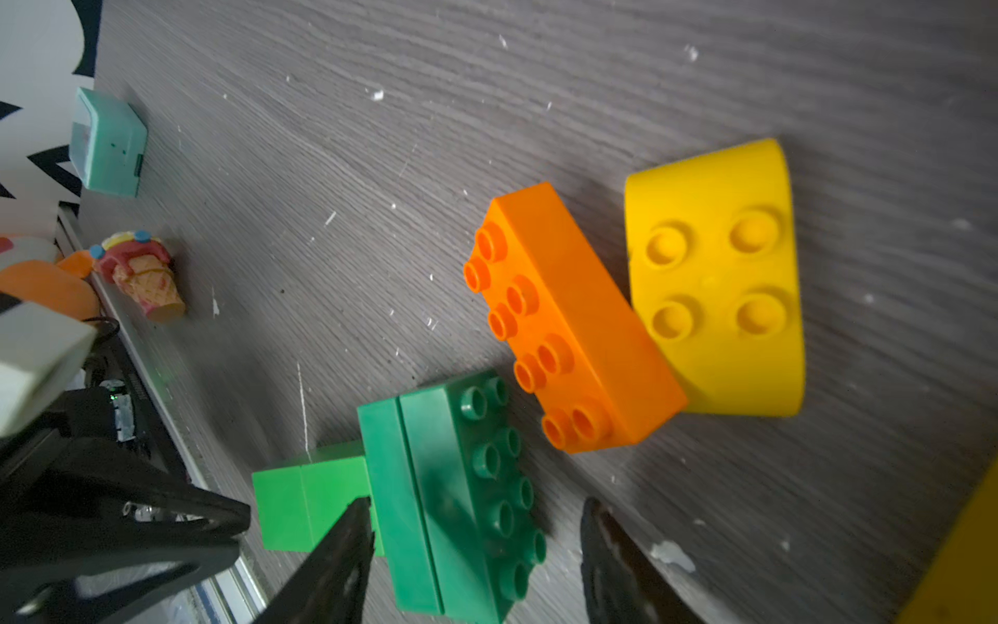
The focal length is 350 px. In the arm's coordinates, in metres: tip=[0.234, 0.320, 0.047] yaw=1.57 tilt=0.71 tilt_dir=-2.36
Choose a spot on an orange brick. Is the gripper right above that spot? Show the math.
Orange brick: at (590, 362)
Going straight down, the gripper lands at: (499, 500)
Error right in the picture ≈ 0.029 m
Error up in the picture ≈ 0.040 m
Picture right, in the arm's axes = (cos(yaw), sin(yaw)) = (cos(1.57), sin(1.57)) = (0.001, 1.000)
Picture up, in the arm's axes = (-sin(yaw), cos(yaw)) = (-1.000, 0.001)
Move = error right · picture right + error up · picture up = 0.029 · (0.001, 1.000) + 0.040 · (-1.000, 0.001) = (-0.040, 0.029) m
New position = tip + move = (0.234, 0.320) + (-0.040, 0.029) = (0.194, 0.349) m
Distance to move = √((-0.040)² + 0.029²) = 0.049 m
Lined up (within 0.02 m)? 0.049 ≥ 0.02, so no
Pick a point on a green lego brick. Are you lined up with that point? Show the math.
Green lego brick: at (390, 464)
Going straight down, the gripper lands at: (499, 500)
Error right in the picture ≈ -0.035 m
Error up in the picture ≈ 0.006 m
Picture right, in the arm's axes = (cos(yaw), sin(yaw)) = (cos(1.57), sin(1.57)) = (0.001, 1.000)
Picture up, in the arm's axes = (-sin(yaw), cos(yaw)) = (-1.000, 0.001)
Move = error right · picture right + error up · picture up = -0.035 · (0.001, 1.000) + 0.006 · (-1.000, 0.001) = (-0.006, -0.035) m
New position = tip + move = (0.234, 0.320) + (-0.006, -0.035) = (0.228, 0.285) m
Distance to move = √((-0.006)² + (-0.035)²) = 0.036 m
Lined up (within 0.02 m)? 0.036 ≥ 0.02, so no
